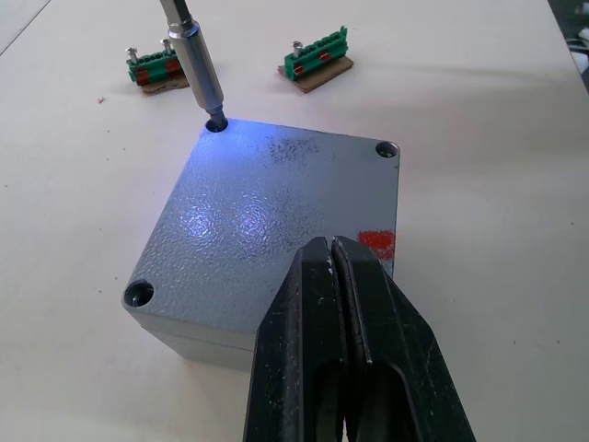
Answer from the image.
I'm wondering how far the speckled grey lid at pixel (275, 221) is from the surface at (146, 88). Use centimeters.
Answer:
15.1 centimetres.
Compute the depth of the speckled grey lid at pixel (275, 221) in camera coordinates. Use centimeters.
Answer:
10.1 centimetres.
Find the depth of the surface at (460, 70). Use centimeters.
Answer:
22.0 centimetres.
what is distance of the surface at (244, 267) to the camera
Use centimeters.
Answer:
9.3 centimetres.
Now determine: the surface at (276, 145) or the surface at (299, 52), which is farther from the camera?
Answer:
The surface at (299, 52).
